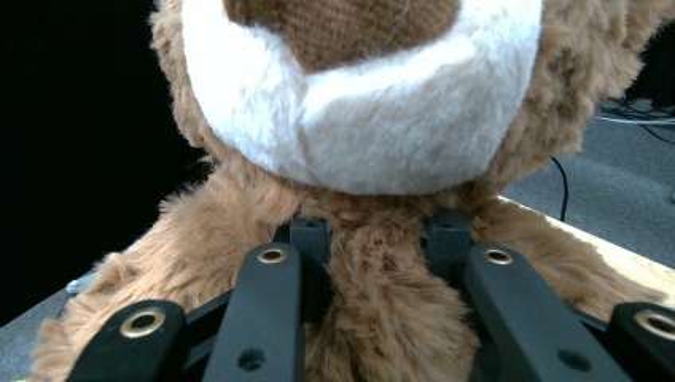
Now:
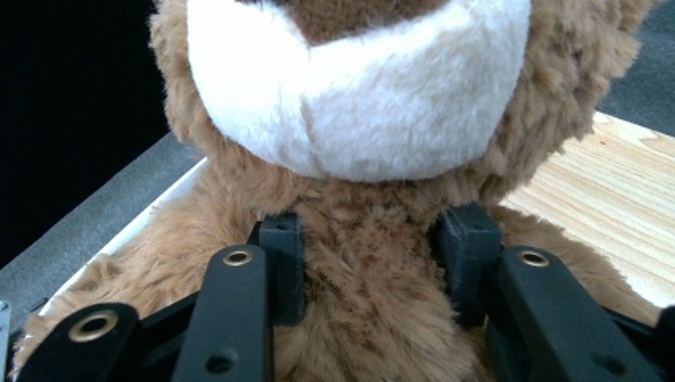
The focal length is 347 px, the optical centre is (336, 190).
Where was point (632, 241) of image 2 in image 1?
hidden
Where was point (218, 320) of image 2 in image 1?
on the gripper
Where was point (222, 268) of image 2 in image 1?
on the gripper
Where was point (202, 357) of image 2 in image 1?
on the gripper
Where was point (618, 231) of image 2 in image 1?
hidden
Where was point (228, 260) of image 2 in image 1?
on the gripper
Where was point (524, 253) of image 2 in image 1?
on the gripper
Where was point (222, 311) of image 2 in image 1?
on the gripper
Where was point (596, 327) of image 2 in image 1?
on the gripper
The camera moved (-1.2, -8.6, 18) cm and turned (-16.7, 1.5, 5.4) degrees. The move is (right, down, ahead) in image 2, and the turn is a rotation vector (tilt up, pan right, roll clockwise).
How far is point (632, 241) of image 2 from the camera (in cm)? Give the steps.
In image 1: hidden, so can't triangulate
Estimated depth: about 24.9 cm
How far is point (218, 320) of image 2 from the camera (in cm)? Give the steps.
In image 1: it moves with the camera, so can't triangulate
Estimated depth: about 5.6 cm
